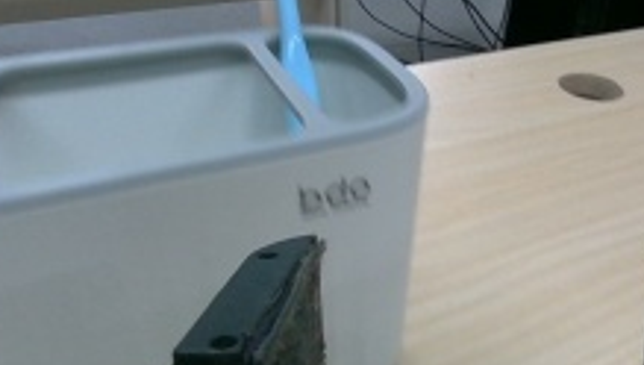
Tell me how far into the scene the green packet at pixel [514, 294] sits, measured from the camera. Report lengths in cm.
I can't tell, because I don't see any green packet.
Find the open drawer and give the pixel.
I don't see the open drawer anywhere in the frame.
